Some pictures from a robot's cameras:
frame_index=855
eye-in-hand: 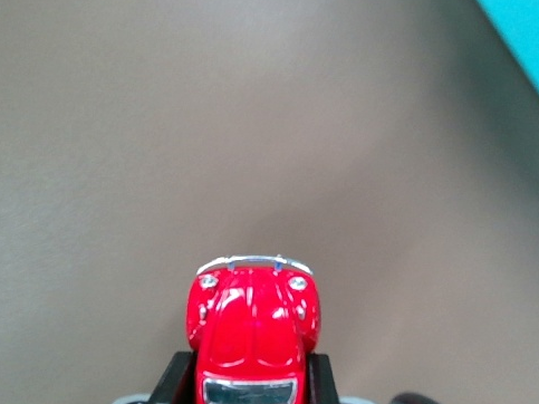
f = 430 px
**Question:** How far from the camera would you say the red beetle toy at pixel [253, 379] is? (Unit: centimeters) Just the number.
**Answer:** 12.6

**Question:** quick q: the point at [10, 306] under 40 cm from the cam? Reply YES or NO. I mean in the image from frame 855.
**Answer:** YES.

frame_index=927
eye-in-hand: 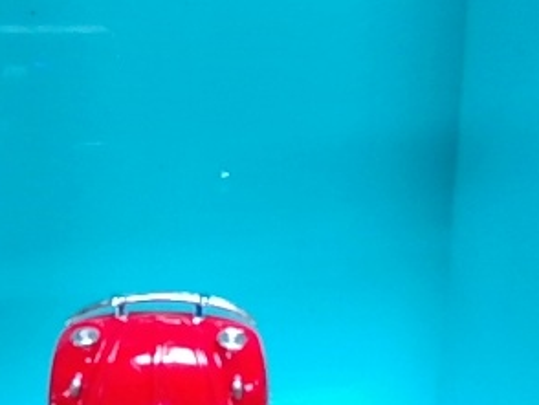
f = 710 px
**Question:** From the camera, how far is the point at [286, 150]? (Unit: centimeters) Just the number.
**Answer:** 30.8

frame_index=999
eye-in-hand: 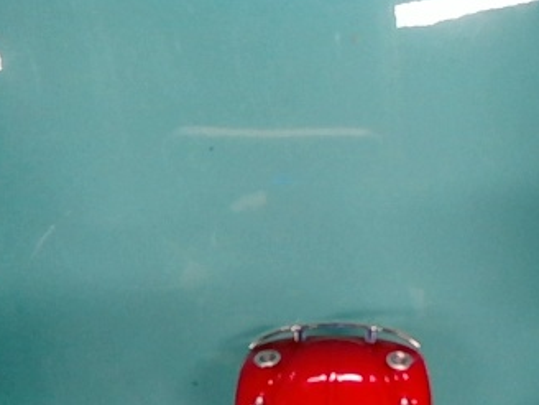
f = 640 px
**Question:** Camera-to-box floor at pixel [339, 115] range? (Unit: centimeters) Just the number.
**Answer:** 17.2

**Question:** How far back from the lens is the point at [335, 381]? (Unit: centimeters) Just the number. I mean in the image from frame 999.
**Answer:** 13.5

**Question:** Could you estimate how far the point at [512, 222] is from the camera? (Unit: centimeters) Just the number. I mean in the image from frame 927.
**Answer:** 30.0

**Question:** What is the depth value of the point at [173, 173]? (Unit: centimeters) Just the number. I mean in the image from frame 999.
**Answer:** 17.4

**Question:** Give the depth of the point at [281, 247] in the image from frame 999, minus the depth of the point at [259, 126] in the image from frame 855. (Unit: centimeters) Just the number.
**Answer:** -4.5

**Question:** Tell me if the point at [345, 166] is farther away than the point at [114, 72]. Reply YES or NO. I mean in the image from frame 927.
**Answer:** YES.

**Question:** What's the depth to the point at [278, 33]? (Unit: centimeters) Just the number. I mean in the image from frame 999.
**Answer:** 17.0

